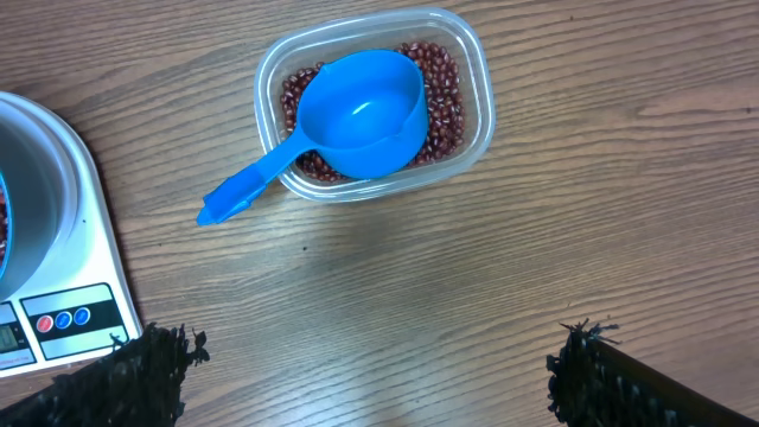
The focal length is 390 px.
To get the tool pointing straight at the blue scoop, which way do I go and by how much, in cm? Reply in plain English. Before approaching the blue scoop, the arm must first move 1.3cm left and 2.1cm up.
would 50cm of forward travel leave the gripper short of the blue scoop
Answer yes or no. no
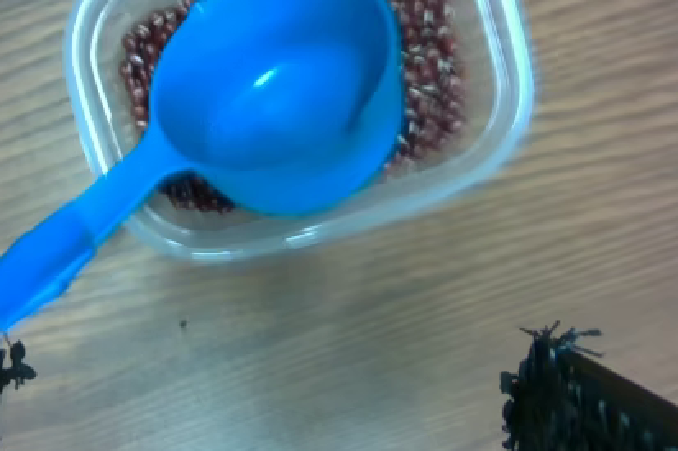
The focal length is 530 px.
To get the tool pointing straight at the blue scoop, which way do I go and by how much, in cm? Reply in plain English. Before approaching the blue scoop, the arm must first move 0.5cm right and 1.0cm up.
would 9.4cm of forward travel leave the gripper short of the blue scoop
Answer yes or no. yes
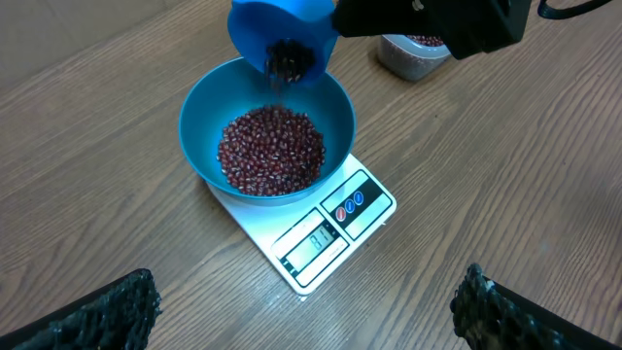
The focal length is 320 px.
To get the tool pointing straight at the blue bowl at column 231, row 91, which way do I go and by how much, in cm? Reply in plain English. Before approaching the blue bowl at column 231, row 91, the arm must first move 9.0cm left and 0.2cm up.
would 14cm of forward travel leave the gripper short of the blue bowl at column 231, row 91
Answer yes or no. yes
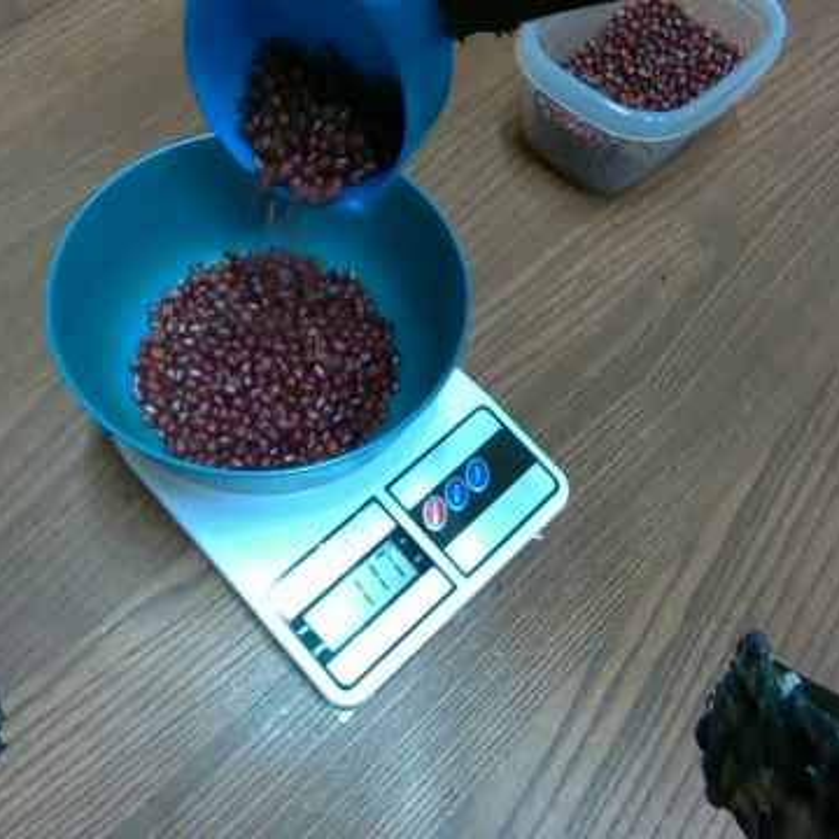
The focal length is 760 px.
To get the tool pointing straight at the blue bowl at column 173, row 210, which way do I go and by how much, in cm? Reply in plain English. Before approaching the blue bowl at column 173, row 210, the arm must first move 8.9cm left and 0.6cm up.
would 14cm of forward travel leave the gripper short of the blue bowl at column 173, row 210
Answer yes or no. yes
